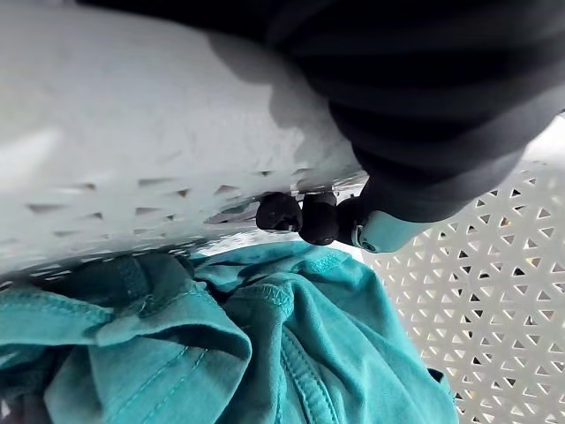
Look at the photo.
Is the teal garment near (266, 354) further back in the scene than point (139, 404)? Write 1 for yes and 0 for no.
1
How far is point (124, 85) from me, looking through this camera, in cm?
4.3 cm
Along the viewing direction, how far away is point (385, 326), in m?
0.154 m
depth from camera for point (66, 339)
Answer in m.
0.085 m
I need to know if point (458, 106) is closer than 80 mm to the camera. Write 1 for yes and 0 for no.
1
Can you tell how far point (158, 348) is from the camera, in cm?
9.0 cm
